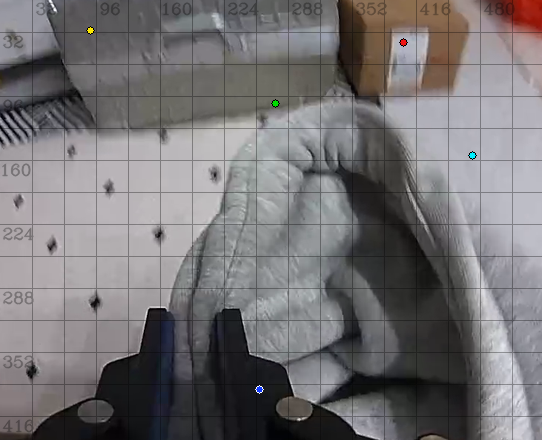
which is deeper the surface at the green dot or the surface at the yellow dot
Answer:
the surface at the green dot
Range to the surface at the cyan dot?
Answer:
about 0.745 metres
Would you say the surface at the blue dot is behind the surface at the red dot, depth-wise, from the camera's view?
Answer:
no
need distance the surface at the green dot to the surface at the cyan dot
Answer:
about 0.384 metres
